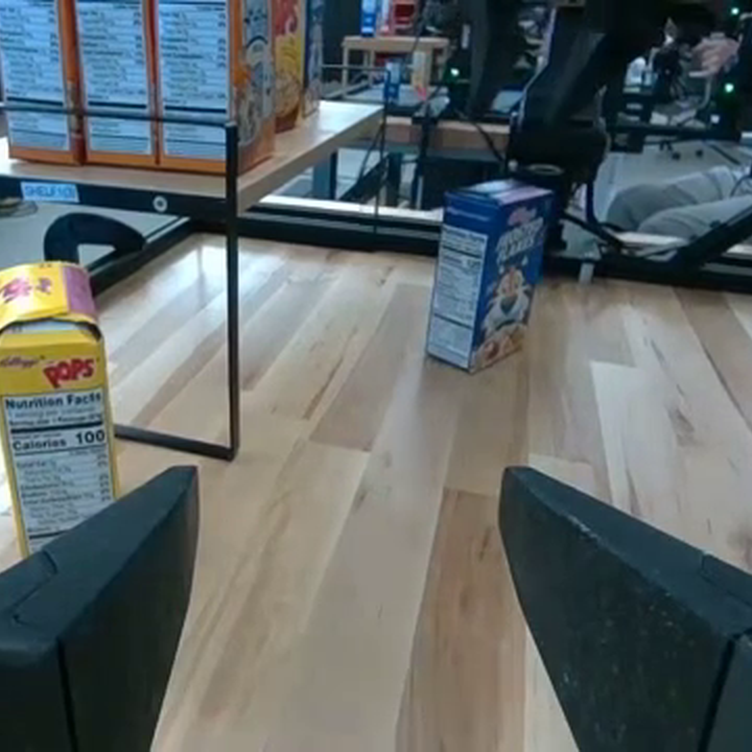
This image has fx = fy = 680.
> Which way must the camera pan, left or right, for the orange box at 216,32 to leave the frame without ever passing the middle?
right
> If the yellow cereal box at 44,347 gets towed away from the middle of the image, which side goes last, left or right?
right
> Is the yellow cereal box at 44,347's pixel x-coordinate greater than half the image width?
no
